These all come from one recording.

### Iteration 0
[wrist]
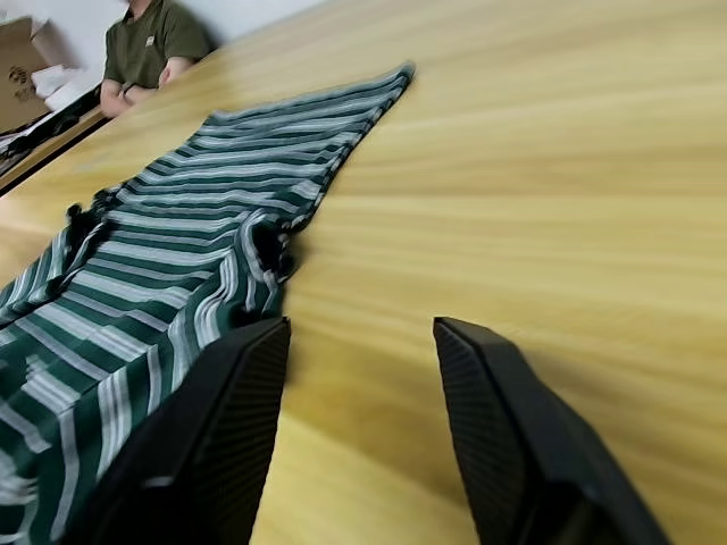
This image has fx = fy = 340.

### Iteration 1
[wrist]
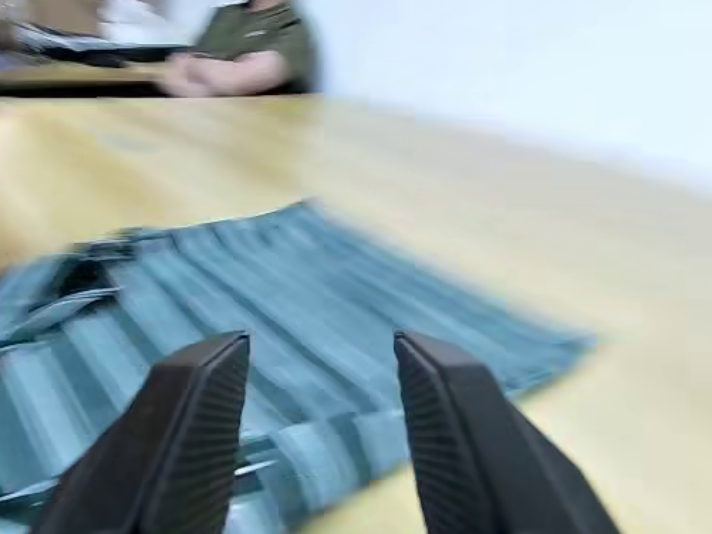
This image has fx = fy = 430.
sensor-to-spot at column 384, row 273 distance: 34cm
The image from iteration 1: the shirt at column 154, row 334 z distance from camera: 23cm
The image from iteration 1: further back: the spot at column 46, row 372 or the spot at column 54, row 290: the spot at column 54, row 290
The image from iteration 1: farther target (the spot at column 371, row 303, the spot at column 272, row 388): the spot at column 371, row 303
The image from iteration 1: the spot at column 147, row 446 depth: 6cm
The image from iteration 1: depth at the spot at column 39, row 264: 28cm
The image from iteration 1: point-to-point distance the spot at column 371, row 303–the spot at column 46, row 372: 19cm
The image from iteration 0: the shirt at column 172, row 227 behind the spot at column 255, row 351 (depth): 21cm
